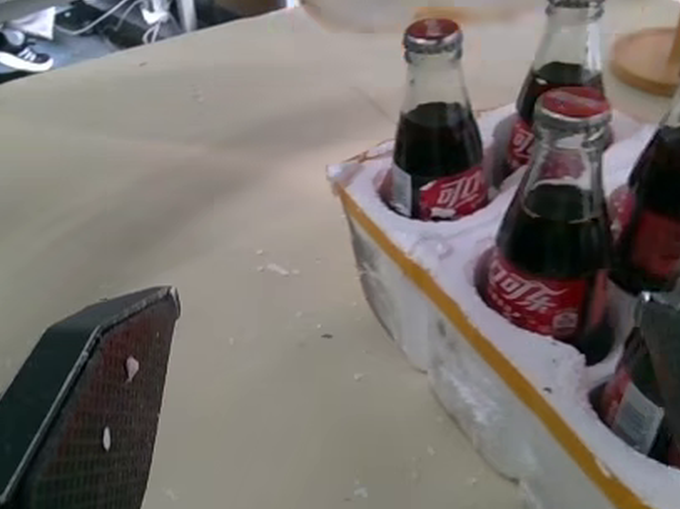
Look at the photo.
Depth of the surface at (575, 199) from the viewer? 26.1 cm
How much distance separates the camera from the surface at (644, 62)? 62.6 cm
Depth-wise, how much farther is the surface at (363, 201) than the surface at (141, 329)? 27.0 cm
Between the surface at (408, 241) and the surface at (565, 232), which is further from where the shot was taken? The surface at (408, 241)
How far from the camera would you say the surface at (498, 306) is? 29.6 cm
